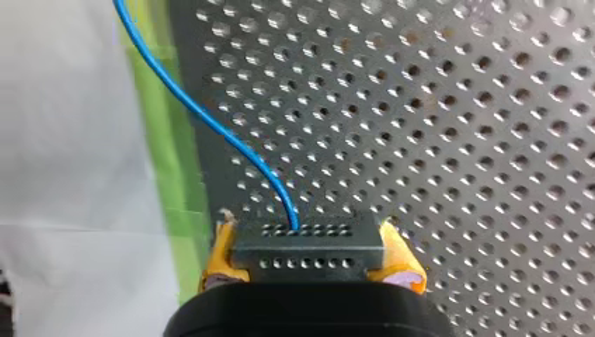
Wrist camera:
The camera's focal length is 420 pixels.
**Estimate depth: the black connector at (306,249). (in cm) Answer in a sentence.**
From where the picture was taken, the black connector at (306,249) is about 11.0 cm away.

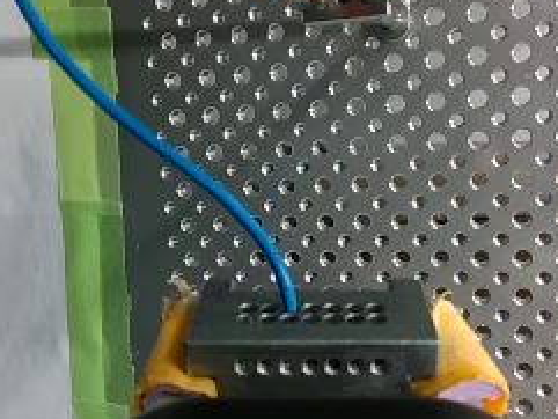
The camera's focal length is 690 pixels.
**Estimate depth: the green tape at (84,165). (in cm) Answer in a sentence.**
From where the picture was taken, the green tape at (84,165) is about 40.8 cm away.

